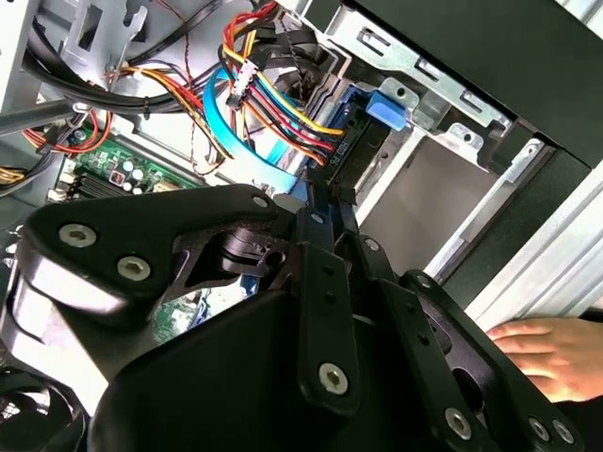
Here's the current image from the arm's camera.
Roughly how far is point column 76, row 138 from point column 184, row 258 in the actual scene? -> 26.2cm
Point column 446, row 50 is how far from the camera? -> 13.1cm
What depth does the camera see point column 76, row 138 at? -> 29.3cm
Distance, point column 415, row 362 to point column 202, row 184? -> 27.1cm
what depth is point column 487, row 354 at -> 9.7cm
